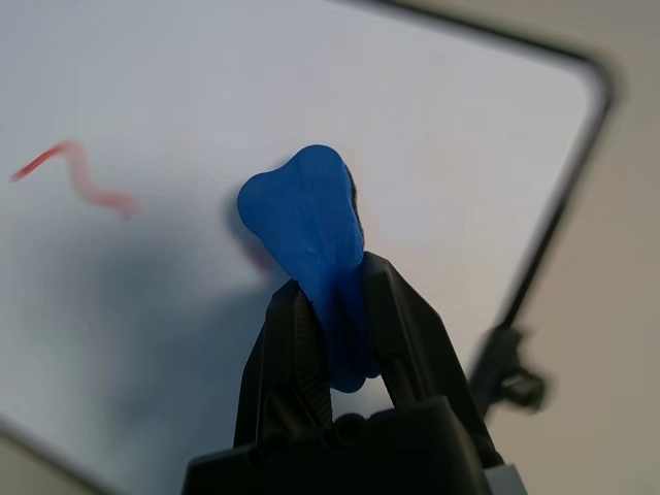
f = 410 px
Input: Need depth of pixel x=324, y=296 from the camera. Measure in centimeters.
Output: ~12.0 cm
Input: Which would the camera see as farther away: pixel x=413, y=386 or pixel x=311, y=282?
Output: Pixel x=311, y=282
Input: What distance is there between pixel x=295, y=180 and the eraser @ x=304, y=221 in centimeters?
Output: ~1.3 cm
Input: I'd like to know the distance between pixel x=384, y=323 and pixel x=332, y=459. Measure in centimeters.
Output: ~3.5 cm
Input: Is it the case that the eraser @ x=304, y=221 is closer to the camera than pixel x=396, y=348?
Output: No
Input: Give the depth of pixel x=295, y=180 relative to the camera. Measure in centimeters.
Output: ~12.7 cm
Input: Estimate the camera's range to pixel x=332, y=459. Measure in centimeters.
Output: ~6.5 cm
Input: From this vantage point, how far off is pixel x=384, y=323 in centimeters?
Output: ~9.2 cm
